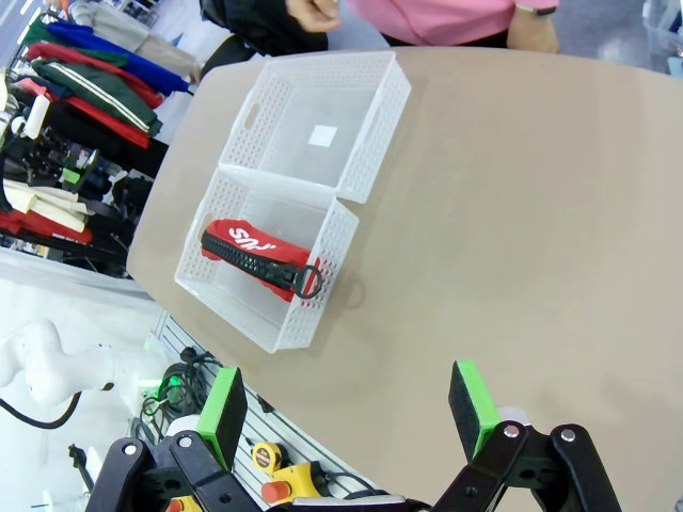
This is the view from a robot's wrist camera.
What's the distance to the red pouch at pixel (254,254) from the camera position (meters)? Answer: ~0.484 meters
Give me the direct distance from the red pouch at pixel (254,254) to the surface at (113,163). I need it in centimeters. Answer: ~166.1 centimeters
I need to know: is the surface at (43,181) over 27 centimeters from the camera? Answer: yes
